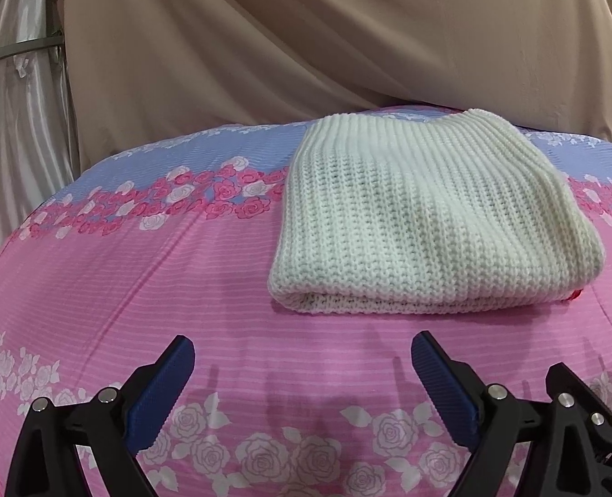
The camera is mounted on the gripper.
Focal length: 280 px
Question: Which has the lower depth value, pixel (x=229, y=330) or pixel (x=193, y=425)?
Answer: Pixel (x=193, y=425)

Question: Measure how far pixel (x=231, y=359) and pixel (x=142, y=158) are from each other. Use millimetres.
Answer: Around 459 millimetres

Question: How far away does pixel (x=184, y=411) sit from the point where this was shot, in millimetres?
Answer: Around 123 millimetres

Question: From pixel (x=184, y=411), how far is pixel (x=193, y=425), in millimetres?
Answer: Around 11 millimetres

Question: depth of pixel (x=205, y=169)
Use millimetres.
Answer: Around 359 millimetres

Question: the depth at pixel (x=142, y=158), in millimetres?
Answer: Around 442 millimetres

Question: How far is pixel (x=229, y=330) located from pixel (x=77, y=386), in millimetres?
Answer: Around 130 millimetres

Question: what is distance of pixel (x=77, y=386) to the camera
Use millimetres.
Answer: Around 131 millimetres

